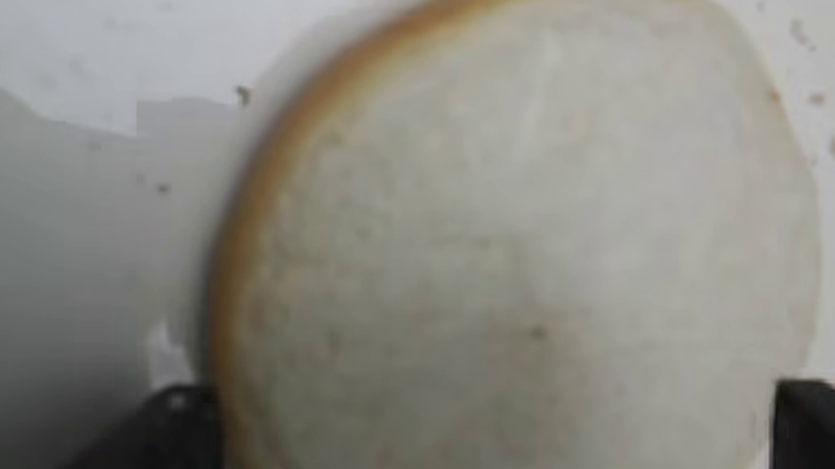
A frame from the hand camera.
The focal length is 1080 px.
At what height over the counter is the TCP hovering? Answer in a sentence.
To bring its tips level with the counter, the hand must descend 3.5 centimetres.

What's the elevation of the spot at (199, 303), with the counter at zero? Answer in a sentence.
The spot at (199, 303) is 0.0 centimetres above the counter.

